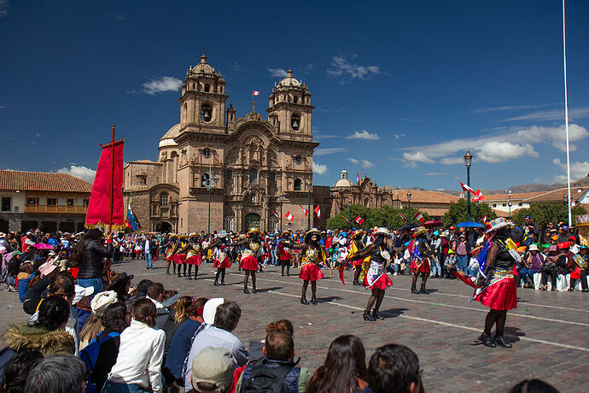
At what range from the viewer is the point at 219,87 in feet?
175

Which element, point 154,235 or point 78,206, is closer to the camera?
point 154,235

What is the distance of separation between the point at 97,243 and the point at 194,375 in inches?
219

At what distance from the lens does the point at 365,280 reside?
9617 millimetres

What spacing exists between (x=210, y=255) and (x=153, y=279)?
8.38 meters

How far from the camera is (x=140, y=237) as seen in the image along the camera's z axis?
1366 inches

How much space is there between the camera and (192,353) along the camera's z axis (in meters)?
4.56

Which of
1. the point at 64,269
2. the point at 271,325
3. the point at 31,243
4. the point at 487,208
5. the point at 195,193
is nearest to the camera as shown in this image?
the point at 271,325

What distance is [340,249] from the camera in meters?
24.3

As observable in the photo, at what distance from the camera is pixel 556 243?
14.8m

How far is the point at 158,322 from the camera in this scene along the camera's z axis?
5898 millimetres

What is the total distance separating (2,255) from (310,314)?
14620 mm

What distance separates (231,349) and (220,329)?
0.89 ft

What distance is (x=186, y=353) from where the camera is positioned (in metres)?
4.96

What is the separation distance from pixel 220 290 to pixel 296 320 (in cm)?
553

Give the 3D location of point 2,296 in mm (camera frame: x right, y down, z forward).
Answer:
(-9170, 3128, 14234)

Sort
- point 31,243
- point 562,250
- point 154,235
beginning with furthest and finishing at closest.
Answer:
1. point 154,235
2. point 31,243
3. point 562,250

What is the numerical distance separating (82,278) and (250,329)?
3264mm

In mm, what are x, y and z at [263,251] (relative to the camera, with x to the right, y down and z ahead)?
(-1704, 3011, 24750)

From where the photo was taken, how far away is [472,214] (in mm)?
58719

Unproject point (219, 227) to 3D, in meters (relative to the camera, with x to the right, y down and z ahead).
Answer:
(-8.50, 3.54, 51.47)

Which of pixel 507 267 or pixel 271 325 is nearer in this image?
pixel 271 325

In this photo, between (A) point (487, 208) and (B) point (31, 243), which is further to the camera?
(A) point (487, 208)
